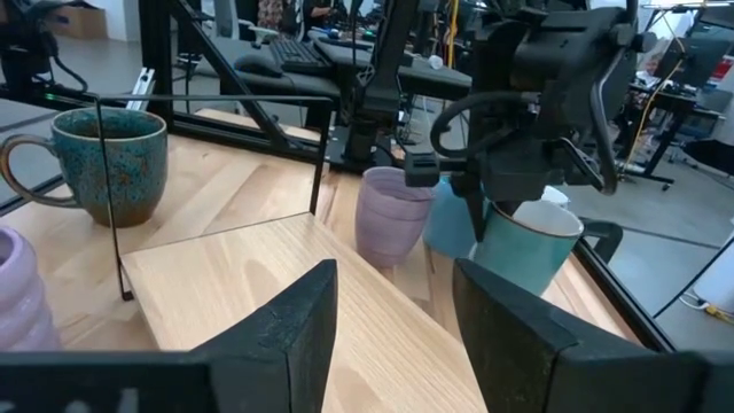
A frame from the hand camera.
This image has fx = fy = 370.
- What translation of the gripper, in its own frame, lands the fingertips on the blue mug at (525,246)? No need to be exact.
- 15 centimetres to the right / 11 centimetres down / 23 centimetres forward
